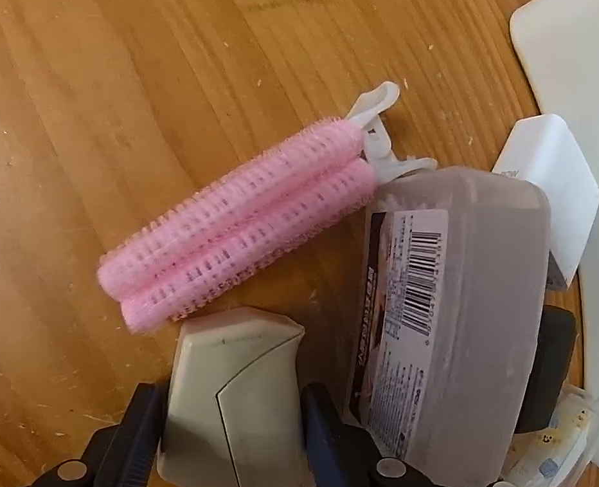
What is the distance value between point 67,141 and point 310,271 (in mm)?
89

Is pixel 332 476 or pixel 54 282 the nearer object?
pixel 332 476

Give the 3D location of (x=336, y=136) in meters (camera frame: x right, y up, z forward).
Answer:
(0.011, 0.030, 0.108)

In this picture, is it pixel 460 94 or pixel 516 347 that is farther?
pixel 460 94

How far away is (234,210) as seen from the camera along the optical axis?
0.098 meters

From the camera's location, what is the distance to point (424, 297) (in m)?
0.095

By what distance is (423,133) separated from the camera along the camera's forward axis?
146 millimetres

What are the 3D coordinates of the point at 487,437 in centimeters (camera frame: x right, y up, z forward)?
(5.3, -4.9, 8.8)

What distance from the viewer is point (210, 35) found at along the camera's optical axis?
118 millimetres

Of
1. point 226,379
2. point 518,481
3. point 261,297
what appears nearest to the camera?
point 226,379

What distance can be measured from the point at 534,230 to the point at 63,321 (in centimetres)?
13.6

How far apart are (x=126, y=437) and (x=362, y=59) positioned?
0.144 metres

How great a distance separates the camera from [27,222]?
0.100 m

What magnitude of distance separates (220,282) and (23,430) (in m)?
0.089

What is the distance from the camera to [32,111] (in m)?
0.099

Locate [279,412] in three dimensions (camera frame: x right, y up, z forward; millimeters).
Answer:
(-4, -45, 99)

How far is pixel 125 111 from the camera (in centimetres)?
10.9

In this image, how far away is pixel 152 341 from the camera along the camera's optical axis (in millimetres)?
115

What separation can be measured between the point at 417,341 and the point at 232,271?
0.051 metres

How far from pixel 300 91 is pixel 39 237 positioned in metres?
0.097

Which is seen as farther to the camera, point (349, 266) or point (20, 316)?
point (349, 266)

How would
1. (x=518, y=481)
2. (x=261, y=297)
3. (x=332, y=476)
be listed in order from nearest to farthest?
(x=332, y=476) → (x=261, y=297) → (x=518, y=481)

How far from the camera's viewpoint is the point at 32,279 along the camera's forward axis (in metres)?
0.101
